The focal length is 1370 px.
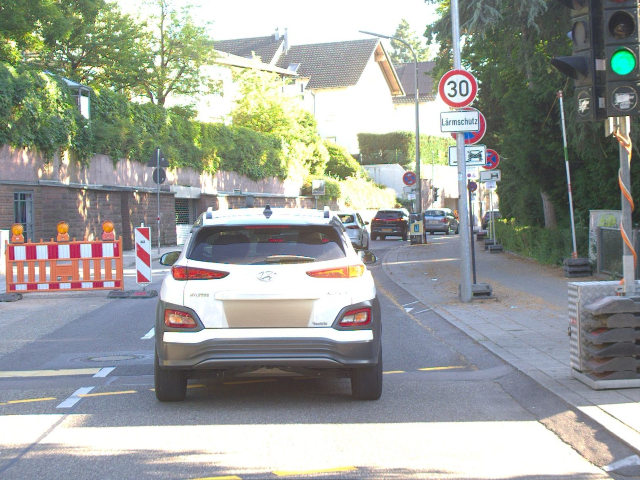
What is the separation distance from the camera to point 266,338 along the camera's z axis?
33.0ft

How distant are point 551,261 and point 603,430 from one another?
21.4 m

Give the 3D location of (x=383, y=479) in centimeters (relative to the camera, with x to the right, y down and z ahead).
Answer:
(37, 139, 801)

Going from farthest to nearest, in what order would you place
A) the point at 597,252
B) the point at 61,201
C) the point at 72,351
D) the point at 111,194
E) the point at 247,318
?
1. the point at 111,194
2. the point at 61,201
3. the point at 597,252
4. the point at 72,351
5. the point at 247,318

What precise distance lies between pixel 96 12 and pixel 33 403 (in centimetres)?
3646

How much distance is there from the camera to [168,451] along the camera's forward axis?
29.5ft

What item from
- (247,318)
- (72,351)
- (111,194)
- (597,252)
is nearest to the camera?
(247,318)

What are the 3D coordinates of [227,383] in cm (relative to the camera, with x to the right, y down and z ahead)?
(-71, 109, 1051)

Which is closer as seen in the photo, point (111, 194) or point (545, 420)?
point (545, 420)

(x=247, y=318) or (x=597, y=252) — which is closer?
(x=247, y=318)

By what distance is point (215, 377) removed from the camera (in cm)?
1009

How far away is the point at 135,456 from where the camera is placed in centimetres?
882

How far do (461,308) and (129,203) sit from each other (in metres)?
32.1

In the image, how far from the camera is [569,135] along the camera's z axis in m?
29.0

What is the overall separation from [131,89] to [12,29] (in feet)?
47.0

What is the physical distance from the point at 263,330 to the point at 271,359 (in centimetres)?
22

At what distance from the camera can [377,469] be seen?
27.4ft

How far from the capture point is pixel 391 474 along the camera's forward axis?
8.14 meters

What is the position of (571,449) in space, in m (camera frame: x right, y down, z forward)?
(1.64, 1.36, 8.96)

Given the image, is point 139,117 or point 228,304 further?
point 139,117

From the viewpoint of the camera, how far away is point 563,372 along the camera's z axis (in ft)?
40.1

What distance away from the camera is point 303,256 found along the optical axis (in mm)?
10233

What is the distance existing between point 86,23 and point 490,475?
41.6 m
